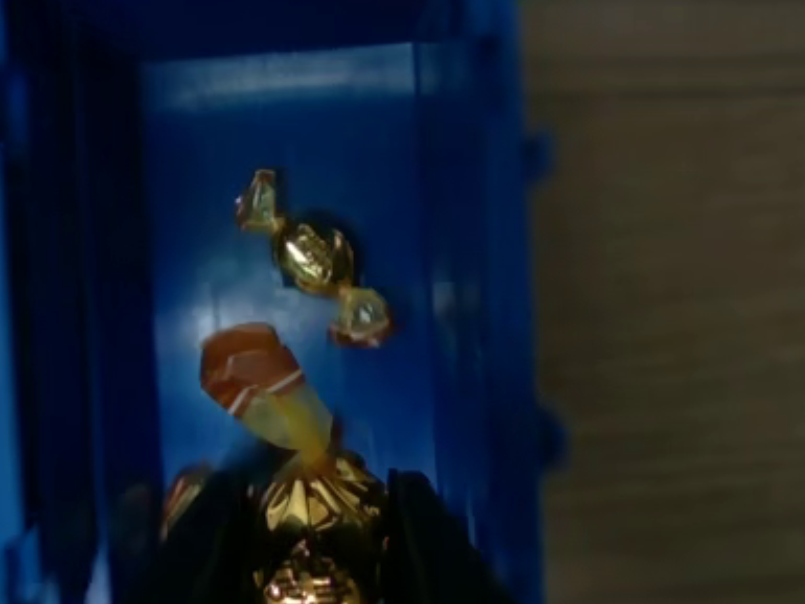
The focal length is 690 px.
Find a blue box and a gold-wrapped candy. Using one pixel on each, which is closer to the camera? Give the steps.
Blue box: pixel (26, 67), depth ≈ 13.6 cm
Gold-wrapped candy: pixel (308, 245), depth ≈ 19.3 cm
Depths: 13.6 < 19.3
Closer to the camera: blue box
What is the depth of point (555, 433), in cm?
12.4
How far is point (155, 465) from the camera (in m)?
0.193
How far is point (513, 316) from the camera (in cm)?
12.1
